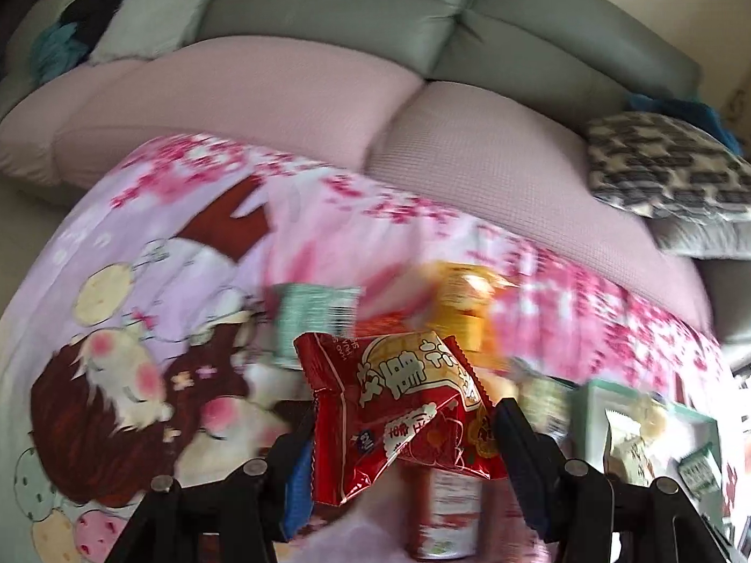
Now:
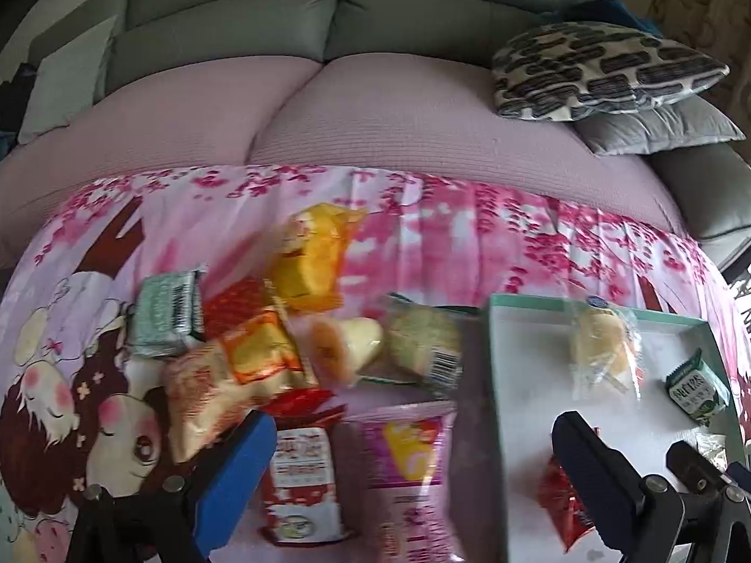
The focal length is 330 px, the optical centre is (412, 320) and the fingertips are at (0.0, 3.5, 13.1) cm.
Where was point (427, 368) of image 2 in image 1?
[544, 427]
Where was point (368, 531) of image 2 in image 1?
[496, 549]
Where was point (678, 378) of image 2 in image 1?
[689, 460]
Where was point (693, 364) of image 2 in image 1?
[703, 452]
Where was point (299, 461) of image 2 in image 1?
[455, 493]
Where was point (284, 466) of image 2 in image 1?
[442, 496]
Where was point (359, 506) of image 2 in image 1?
[491, 531]
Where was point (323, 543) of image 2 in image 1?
[458, 559]
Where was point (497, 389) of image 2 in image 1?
[590, 451]
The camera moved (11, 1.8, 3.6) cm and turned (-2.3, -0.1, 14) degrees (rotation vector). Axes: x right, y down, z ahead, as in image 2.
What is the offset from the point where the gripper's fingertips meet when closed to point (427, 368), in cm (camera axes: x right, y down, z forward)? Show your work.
Same point in image 1: (544, 427)
Lens distortion: too large to triangulate
Depth by eye ≈ 19.8 cm
Right of the camera = (x − centre x) × depth ÷ focal length = (427 − 412) × 19.8 ÷ 330 = 0.9 cm
Down from the camera = (y − centre y) × depth ÷ focal length = (368 − 320) × 19.8 ÷ 330 = 2.9 cm
From the fingertips = (right, down, depth) − fingertips = (0.9, 2.9, 19.8) − (0.0, 3.5, 13.1) = (0.9, -0.6, 6.7) cm
Would closing now pinch that exact spot? no
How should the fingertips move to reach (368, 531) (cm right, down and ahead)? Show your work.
Same point in image 1: (496, 549)
Lens distortion: too large to triangulate
Depth by eye ≈ 13.9 cm
Right of the camera ≈ -2.2 cm
Down from the camera ≈ 10.5 cm
From the fingertips = (right, down, depth) − fingertips = (-2.2, 10.5, 13.9) − (0.0, 3.5, 13.1) = (-2.2, 7.0, 0.8) cm
Would closing now pinch that exact spot? no
